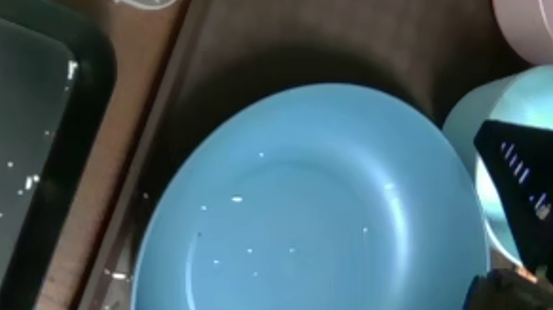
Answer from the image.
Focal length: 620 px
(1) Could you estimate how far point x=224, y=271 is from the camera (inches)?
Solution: 12.9 inches
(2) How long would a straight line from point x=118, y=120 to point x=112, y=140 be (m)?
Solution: 0.011 meters
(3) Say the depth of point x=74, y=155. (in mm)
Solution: 284 millimeters
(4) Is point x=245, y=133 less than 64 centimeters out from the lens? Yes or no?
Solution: yes
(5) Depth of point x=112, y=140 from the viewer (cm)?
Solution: 29.8 centimeters
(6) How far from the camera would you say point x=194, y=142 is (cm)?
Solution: 31.9 centimeters
